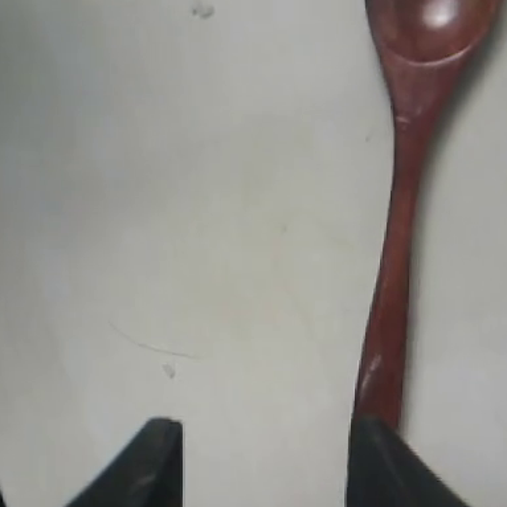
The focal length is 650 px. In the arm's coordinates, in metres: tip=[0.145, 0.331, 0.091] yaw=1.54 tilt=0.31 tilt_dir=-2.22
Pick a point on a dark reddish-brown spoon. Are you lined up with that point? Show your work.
Dark reddish-brown spoon: at (426, 39)
Spot straight below the gripper: (340, 338)
Gap right in the image: about 0.020 m
Gap up in the image: about 0.092 m
Image right, in the arm's axes = (cos(yaw), sin(yaw)) = (cos(1.54), sin(1.54)) = (0.031, 1.000)
Image up, in the arm's axes = (-sin(yaw), cos(yaw)) = (-1.000, 0.031)
Move = gap right * image right + gap up * image up = 0.020 * (0.031, 1.000) + 0.092 * (-1.000, 0.031) = (-0.091, 0.023) m
New position = tip + move = (0.145, 0.331) + (-0.091, 0.023) = (0.054, 0.354) m
Length of the move = sqrt((-0.091)^2 + 0.023^2) = 0.094 m
Lined up (within 0.02 m)? 0.094 >= 0.02, so no
